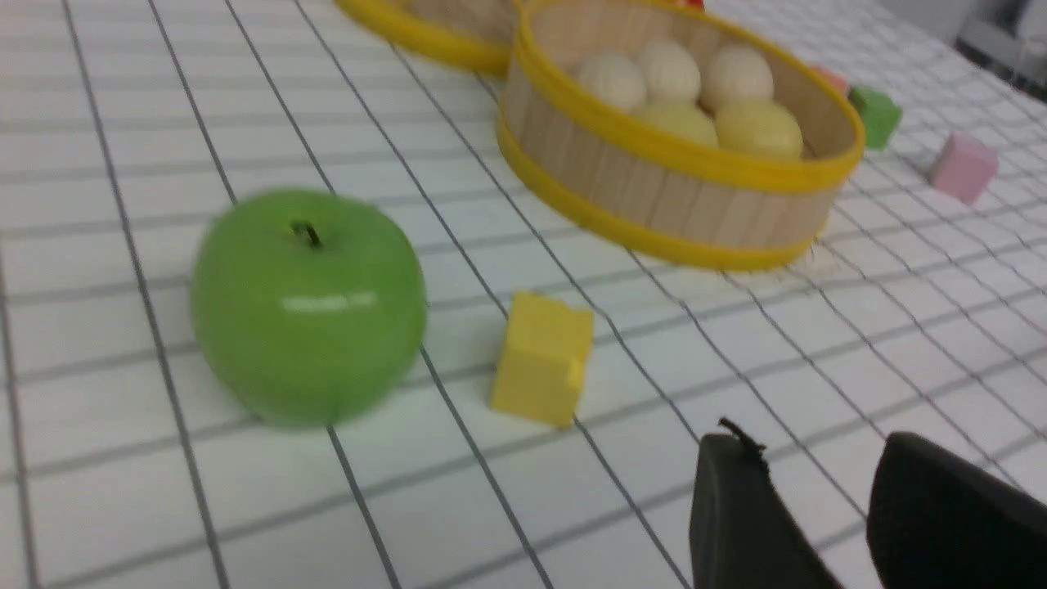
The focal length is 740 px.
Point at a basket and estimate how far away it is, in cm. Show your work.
Location: (707, 207)
Edges: (508, 79), (840, 186)
Size in the image = √((840 − 508)² + (186 − 79)²) = 349 px
Physical size ≈ 19.3 cm
Depth = focal length × physical size ÷ size in the image = 740 × 19.3 ÷ 349 = 40.9 cm
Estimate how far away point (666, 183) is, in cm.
37.4
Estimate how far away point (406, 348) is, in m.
0.254
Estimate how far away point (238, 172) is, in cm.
36.2
